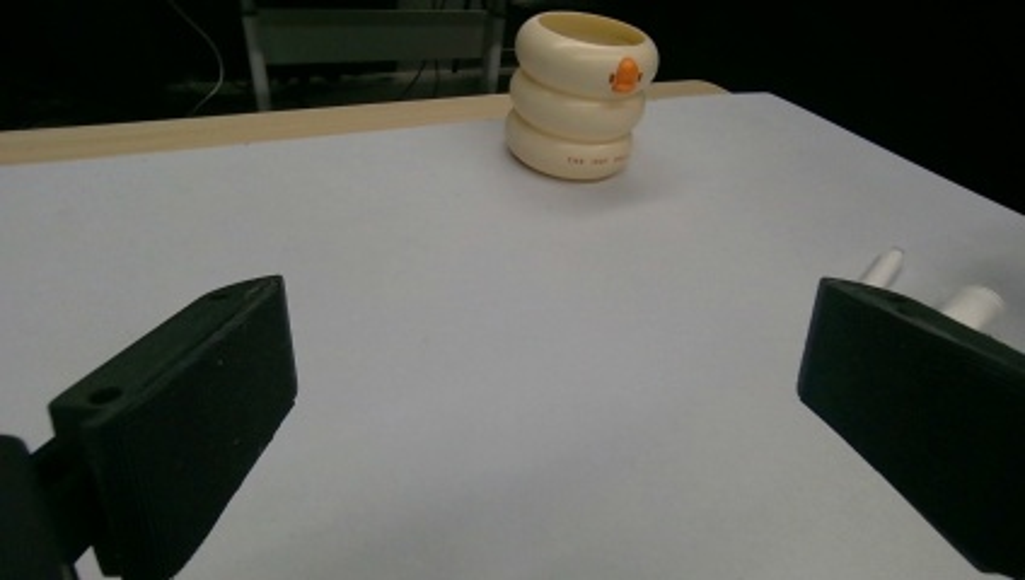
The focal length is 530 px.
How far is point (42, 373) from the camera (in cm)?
21.5
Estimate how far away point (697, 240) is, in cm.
36.7
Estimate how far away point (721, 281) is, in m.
0.333
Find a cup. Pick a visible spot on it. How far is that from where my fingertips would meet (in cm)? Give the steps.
Where the fingertips would meet: pixel (559, 299), depth ≈ 11.2 cm
Cup: pixel (586, 54), depth ≈ 34.2 cm
Forward = object depth - fingertip depth = 34.2 - 11.2 = 23.0 cm
Right of the fingertips ≈ 3.8 cm
Down from the fingertips ≈ -15.6 cm
Distance = √(forward² + right² + down²) = √(23.0² + 3.8² + (-15.6)²) = 28.0 cm
